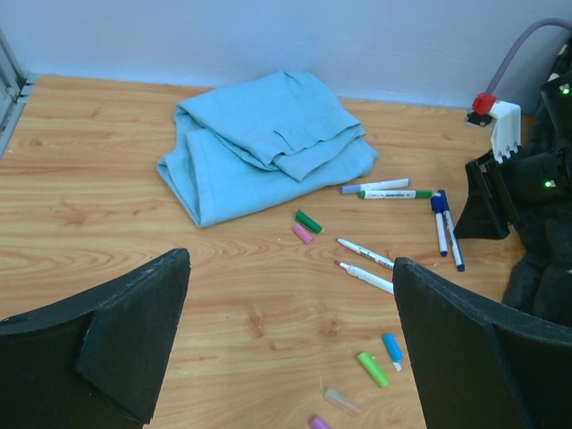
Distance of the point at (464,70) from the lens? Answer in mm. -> about 670 millimeters
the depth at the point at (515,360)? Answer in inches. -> about 2.6 inches
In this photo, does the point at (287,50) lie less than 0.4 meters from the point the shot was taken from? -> no
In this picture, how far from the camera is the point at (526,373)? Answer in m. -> about 0.063 meters
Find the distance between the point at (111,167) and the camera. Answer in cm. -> about 48.0 centimeters
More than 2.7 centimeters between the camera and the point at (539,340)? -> yes
